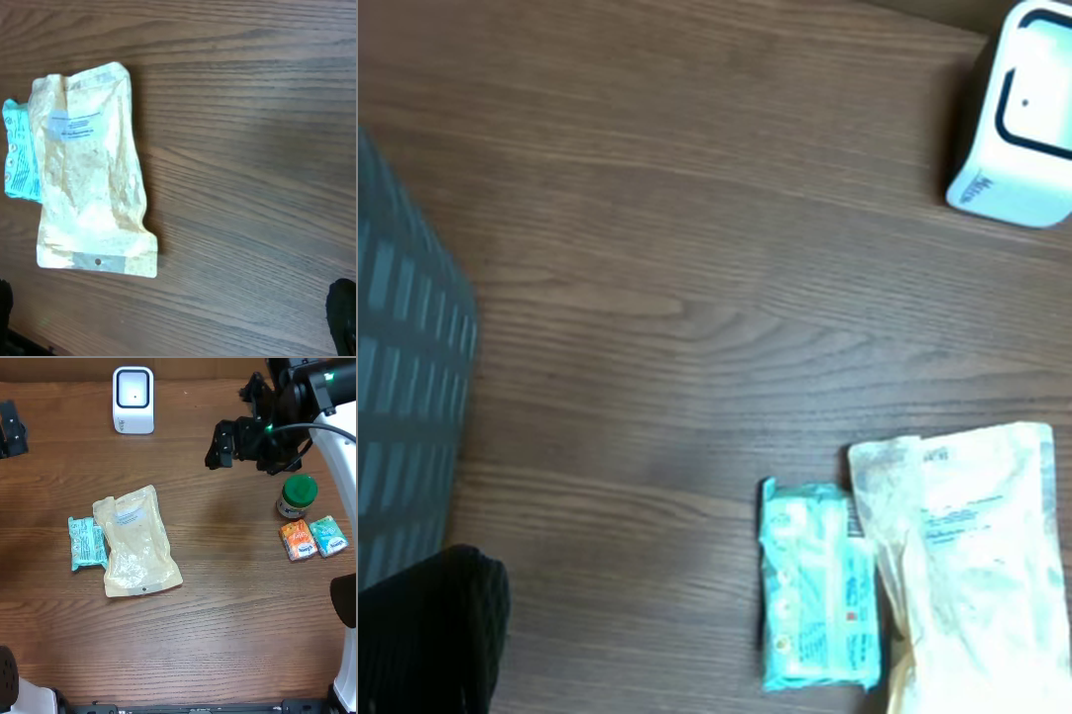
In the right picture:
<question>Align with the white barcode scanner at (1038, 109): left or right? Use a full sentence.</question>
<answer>To line up with the white barcode scanner at (1038, 109), the gripper must shift right.</answer>
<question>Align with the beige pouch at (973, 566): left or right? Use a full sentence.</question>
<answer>To line up with the beige pouch at (973, 566), the gripper must shift right.</answer>
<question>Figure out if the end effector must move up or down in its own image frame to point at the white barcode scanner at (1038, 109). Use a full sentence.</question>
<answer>In the gripper's camera frame, the direction toward the white barcode scanner at (1038, 109) is up.</answer>
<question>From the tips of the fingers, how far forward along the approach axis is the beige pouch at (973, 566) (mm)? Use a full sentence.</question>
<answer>The forward distance from the fingertips along the gripper's axis to the beige pouch at (973, 566) is 239mm.</answer>
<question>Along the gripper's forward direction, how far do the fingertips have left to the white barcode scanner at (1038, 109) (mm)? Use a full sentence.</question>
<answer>In the gripper's forward direction, the gap from the tips to the white barcode scanner at (1038, 109) measures 376mm.</answer>
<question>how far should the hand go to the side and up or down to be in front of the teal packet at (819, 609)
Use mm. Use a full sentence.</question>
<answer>Lining up the fingers on the teal packet at (819, 609) means moving them 9mm right and 239mm down.</answer>
